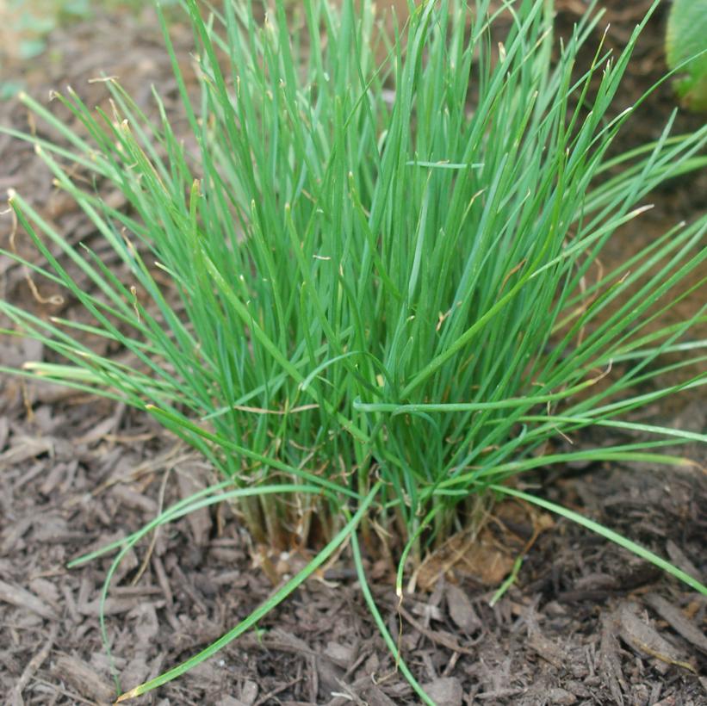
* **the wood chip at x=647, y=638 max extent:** 42 mm.
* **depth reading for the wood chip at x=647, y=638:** 575 mm.
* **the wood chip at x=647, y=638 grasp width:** 12 mm.
